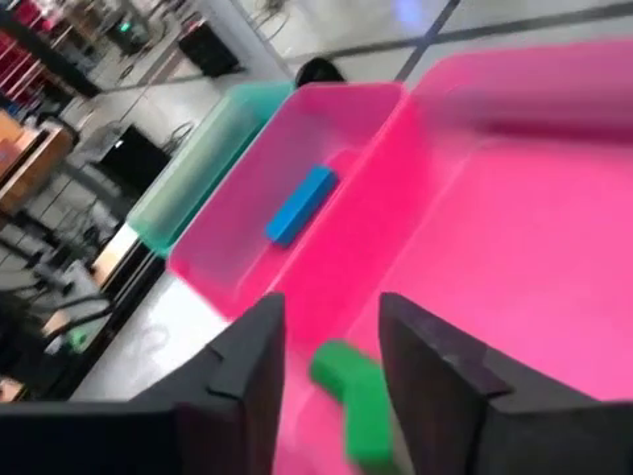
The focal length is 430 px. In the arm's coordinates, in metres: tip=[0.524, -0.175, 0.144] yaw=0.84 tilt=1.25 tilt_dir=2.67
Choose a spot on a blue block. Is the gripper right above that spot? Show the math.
Blue block: at (301, 205)
Spot straight below the gripper: (510, 458)
Offset right in the image ≈ -0.090 m
Offset up in the image ≈ 0.211 m
Image right, in the arm's axes = (cos(yaw), sin(yaw)) = (cos(0.84), sin(0.84)) = (0.667, 0.745)
Image up, in the arm's axes = (-sin(yaw), cos(yaw)) = (-0.745, 0.667)
Move = offset right × image right + offset up × image up = -0.090 × (0.667, 0.745) + 0.211 × (-0.745, 0.667) = (-0.217, 0.074) m
New position = tip + move = (0.524, -0.175) + (-0.217, 0.074) = (0.307, -0.101) m
Length of the move = √((-0.217)² + 0.074²) = 0.229 m
Lined up (within 0.02 m)? 0.229 ≥ 0.02, so no
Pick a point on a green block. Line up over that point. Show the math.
Green block: at (351, 395)
Spot straight below the gripper: (510, 458)
Offset right in the image ≈ -0.058 m
Offset up in the image ≈ 0.034 m
Image right, in the arm's axes = (cos(yaw), sin(yaw)) = (cos(0.84), sin(0.84)) = (0.667, 0.745)
Image up, in the arm's axes = (-sin(yaw), cos(yaw)) = (-0.745, 0.667)
Move = offset right × image right + offset up × image up = -0.058 × (0.667, 0.745) + 0.034 × (-0.745, 0.667) = (-0.064, -0.021) m
New position = tip + move = (0.524, -0.175) + (-0.064, -0.021) = (0.460, -0.196) m
Length of the move = √((-0.064)² + (-0.021)²) = 0.067 m
Lined up before moving (within 0.02 m)? 0.067 ≥ 0.02, so no
